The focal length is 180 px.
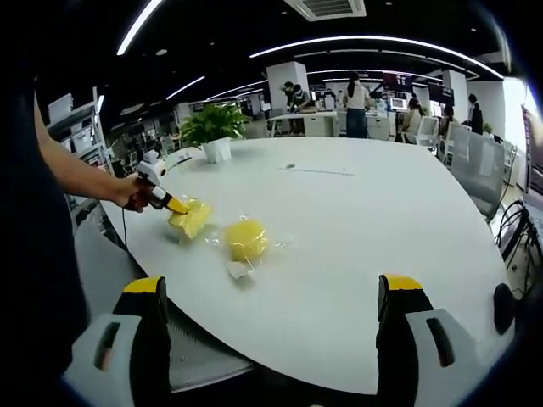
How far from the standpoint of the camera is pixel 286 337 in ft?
0.571

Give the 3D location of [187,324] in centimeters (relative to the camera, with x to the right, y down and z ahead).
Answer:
(-12.7, 18.5, 19.8)

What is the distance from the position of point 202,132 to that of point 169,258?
2.302 feet

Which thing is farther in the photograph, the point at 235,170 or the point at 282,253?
the point at 235,170

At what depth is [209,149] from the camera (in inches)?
34.95

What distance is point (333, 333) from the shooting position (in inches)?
6.57

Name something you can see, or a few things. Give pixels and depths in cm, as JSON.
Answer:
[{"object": "table", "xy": [356, 220], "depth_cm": 36.0}, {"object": "held bagged block", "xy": [192, 219], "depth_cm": 37.3}, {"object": "potted plant", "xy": [209, 130], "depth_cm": 75.0}]

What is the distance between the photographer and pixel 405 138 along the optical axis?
201.1cm

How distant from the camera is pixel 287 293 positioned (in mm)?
236

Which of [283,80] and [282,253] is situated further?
[283,80]

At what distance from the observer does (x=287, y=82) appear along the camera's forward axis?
4.472m

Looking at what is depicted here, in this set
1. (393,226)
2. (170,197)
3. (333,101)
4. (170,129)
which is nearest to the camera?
(393,226)

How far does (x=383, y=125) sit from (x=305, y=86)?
12.418ft

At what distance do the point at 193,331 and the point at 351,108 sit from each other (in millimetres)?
2998

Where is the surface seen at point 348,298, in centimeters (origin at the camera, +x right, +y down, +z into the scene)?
(10.6, 13.7, 20.9)

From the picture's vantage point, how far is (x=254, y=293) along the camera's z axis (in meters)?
0.243

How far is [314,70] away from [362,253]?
6.860 meters

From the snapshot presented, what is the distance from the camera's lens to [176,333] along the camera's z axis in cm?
18.2
